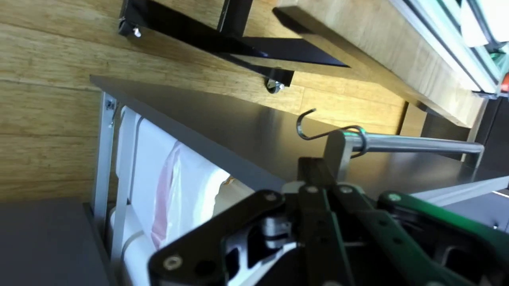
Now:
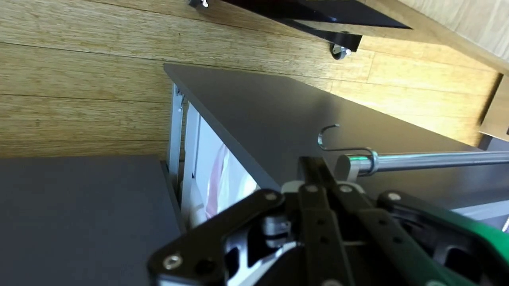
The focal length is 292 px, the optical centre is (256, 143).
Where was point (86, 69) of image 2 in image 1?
out of view
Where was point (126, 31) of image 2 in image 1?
[41, 56]
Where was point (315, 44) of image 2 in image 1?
[250, 78]
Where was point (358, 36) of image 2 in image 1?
[291, 72]
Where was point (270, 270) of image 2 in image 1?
on the gripper
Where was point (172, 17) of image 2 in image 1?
[100, 44]
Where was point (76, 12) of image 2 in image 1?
out of view
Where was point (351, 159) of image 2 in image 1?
moved
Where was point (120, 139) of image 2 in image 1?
[29, 181]
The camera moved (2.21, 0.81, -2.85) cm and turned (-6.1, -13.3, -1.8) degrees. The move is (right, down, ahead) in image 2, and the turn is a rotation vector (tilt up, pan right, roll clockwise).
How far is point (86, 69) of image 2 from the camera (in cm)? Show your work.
Same point in image 1: out of view, so can't triangulate
Depth by eye ≈ 83.3 cm
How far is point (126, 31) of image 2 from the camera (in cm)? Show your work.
Same point in image 1: (41, 56)
Lens distortion: small
Corrected for the turn = (41, 56) rotated by (6.1, 13.3, 1.8) degrees = (129, 29)
Shift in x = 129 - 126 = 3 px, too small to triangulate
Depth by eye ≈ 83.2 cm
